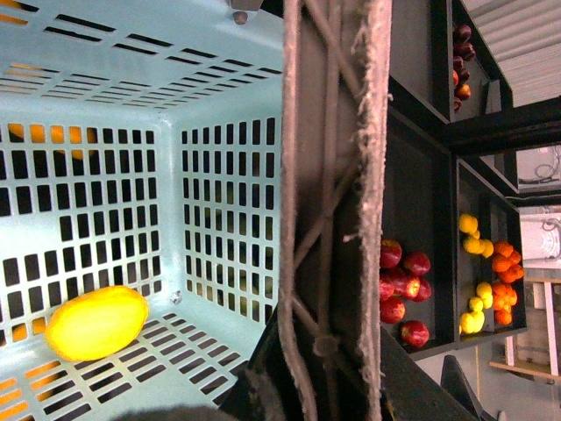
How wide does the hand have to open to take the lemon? 5.6 cm
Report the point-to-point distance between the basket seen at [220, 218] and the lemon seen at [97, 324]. 13.5 cm
